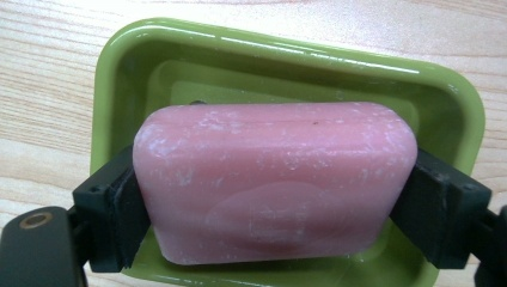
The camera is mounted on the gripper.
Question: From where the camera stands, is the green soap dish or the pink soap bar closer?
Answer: pink soap bar

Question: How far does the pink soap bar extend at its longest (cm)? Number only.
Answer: 7.1

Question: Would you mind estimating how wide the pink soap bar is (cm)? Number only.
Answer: 4.8

